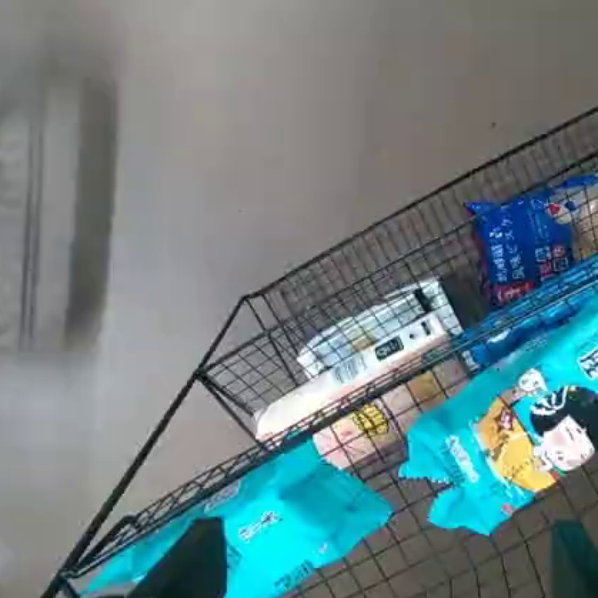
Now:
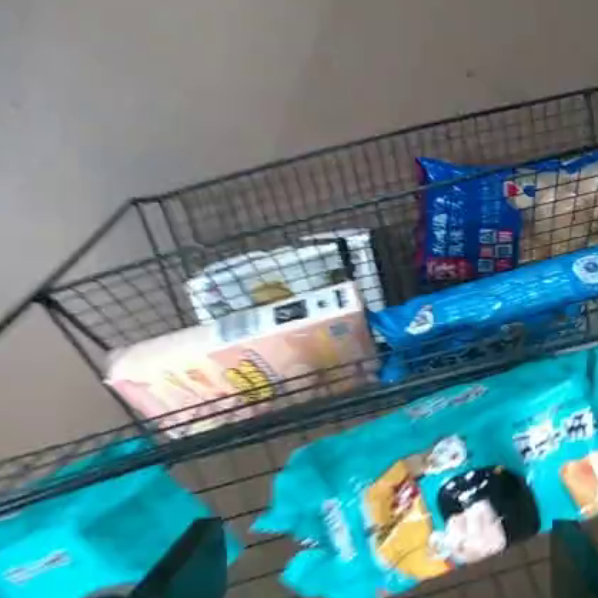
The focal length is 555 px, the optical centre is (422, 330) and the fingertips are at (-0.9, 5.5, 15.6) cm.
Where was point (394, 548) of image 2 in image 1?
[507, 465]
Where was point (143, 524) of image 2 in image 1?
[320, 494]
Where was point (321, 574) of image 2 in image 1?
[457, 509]
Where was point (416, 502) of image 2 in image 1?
[515, 424]
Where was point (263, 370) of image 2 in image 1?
[377, 405]
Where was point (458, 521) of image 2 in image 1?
[552, 435]
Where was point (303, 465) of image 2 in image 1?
[424, 420]
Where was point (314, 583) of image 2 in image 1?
[454, 518]
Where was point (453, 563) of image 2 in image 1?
[557, 474]
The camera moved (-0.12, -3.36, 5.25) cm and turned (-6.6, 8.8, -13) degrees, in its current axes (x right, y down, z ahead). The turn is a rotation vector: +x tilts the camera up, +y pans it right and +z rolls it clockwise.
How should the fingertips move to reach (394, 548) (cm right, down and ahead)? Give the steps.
Match in image 1: (507, 465)
Lens distortion: small
With the camera's turn undone = (507, 465) rotated by (6.6, -8.8, 13) degrees = (396, 404)
Parallax in y = 404 − 548 = -144 px
Pixels from centre = 404 − 330 = 74 px
Depth = (focal length × move down − pixels from centre × move ahead) ÷ parallax = (555 × (-3.36) − 74 × 5.25) ÷ (-144) = (-1864.8 − 388.5) ÷ (-144) = -2253.3 ÷ (-144) = 15.6 cm
Right of the camera = (x − centre x) × depth ÷ focal length = (394 − 422) × 15.6 ÷ 555 = -0.8 cm
Down from the camera = (y − centre y) × depth ÷ focal length = (548 − 330) × 15.6 ÷ 555 = 6.1 cm
Offset = (right, down, depth) − fingertips = (-0.8, 6.1, 15.6) − (-0.9, 5.5, 15.6) = (0.1, 0.6, 0.0) cm
Between the fingers? yes
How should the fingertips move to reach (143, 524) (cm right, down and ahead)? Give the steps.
Match in image 1: (320, 494)
Lens distortion: small
With the camera's turn undone = (320, 494) rotated by (6.6, -8.8, 13) degrees = (205, 396)
Parallax in y = 396 − 524 = -128 px
Pixels from centre = 396 − 330 = 66 px
Depth = (focal length × move down − pixels from centre × move ahead) ÷ parallax = (555 × (-3.36) − 66 × 5.25) ÷ (-128) = (-1864.8 − 346.5) ÷ (-128) = -2211.3 ÷ (-128) = 17.3 cm
Right of the camera = (x − centre x) × depth ÷ focal length = (143 − 422) × 17.3 ÷ 555 = -8.7 cm
Down from the camera = (y − centre y) × depth ÷ focal length = (524 − 330) × 17.3 ÷ 555 = 6.0 cm
Offset = (right, down, depth) − fingertips = (-8.7, 6.0, 17.3) − (-0.9, 5.5, 15.6) = (-7.8, 0.5, 1.7) cm
Between the fingers? no
